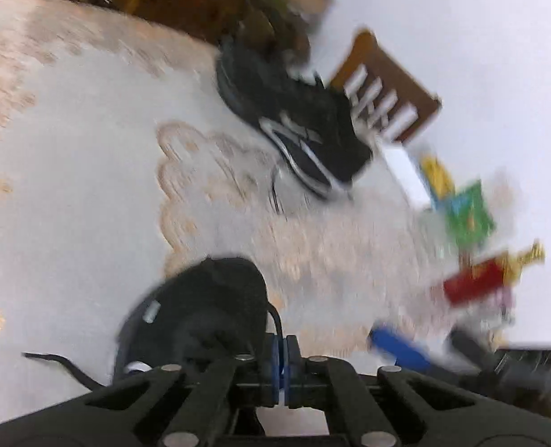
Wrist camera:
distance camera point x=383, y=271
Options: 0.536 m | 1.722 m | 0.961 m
0.536 m
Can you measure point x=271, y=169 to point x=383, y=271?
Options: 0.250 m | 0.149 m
0.250 m
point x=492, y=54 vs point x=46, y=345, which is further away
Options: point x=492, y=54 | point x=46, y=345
point x=492, y=54
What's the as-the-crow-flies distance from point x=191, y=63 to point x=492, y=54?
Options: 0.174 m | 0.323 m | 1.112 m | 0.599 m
1.112 m
